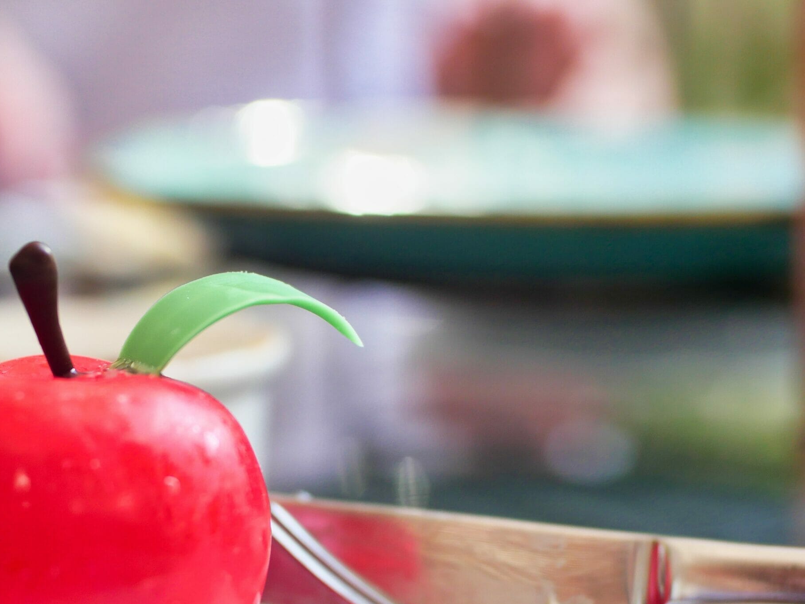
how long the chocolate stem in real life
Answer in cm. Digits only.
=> 1.8
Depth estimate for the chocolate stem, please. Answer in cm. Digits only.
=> 24.3
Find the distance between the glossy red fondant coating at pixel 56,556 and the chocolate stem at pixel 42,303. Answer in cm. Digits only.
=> 3.4
